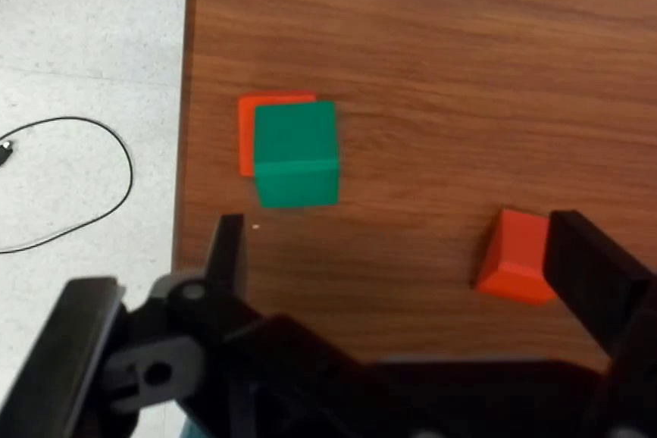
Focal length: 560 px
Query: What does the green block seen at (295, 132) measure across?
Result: 0.029 m
